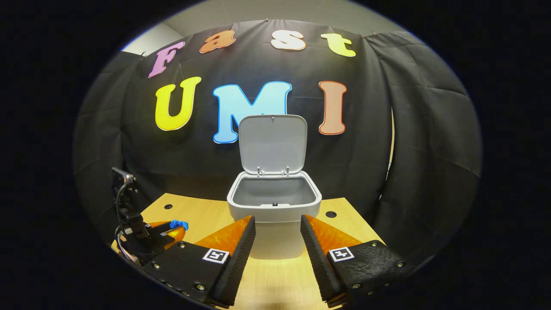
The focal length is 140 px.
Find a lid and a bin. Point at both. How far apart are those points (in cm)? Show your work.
Lid: at (272, 142), depth ≈ 37.4 cm
Bin: at (274, 232), depth ≈ 25.5 cm
Difference across the image ≈ 23.1 cm
Depth difference = 37.4 - 25.5 = 11.9 cm
Distance = √(difference across the image² + depth difference²) = √(23.1² + 11.9²) = 26.0 cm
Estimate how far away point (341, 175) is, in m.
0.65
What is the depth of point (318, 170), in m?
0.63
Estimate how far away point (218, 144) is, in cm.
55.8
